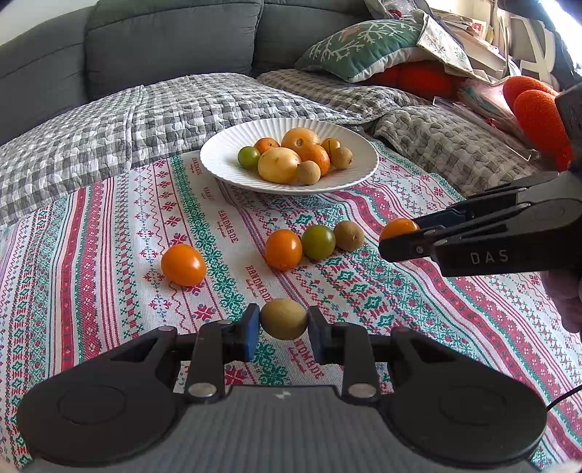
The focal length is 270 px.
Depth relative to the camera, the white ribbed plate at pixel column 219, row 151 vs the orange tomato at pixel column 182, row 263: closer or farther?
Farther.

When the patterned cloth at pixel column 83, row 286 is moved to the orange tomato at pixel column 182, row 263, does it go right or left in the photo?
Right.

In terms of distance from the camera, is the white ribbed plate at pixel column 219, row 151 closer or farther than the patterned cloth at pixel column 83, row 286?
Farther.

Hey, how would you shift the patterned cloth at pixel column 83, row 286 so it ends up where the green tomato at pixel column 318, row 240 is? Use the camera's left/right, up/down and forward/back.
8.2 inches right, then 1.6 inches up, then 1.3 inches forward.

